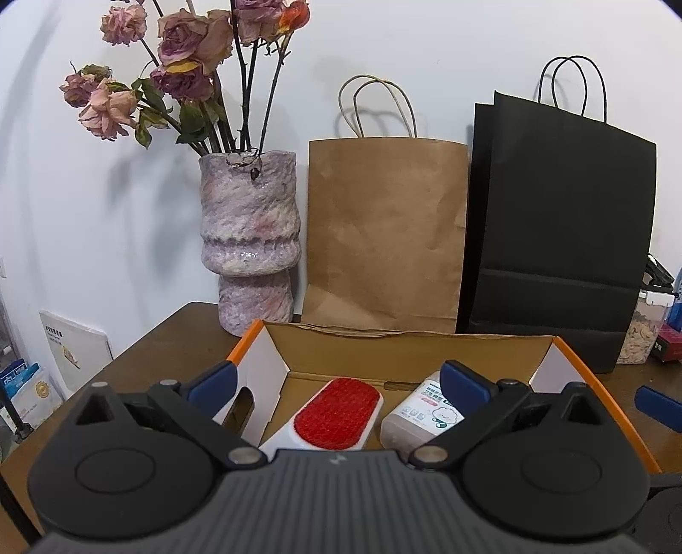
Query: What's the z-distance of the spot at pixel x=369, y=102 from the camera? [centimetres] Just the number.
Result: 38.4
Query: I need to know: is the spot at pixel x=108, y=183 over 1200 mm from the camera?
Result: no
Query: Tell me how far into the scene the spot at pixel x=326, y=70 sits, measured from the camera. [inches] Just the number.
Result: 14.8
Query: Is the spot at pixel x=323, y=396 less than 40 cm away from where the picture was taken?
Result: yes
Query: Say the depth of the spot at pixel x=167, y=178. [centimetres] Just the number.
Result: 47.8
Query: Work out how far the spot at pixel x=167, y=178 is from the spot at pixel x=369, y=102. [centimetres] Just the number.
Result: 36.0
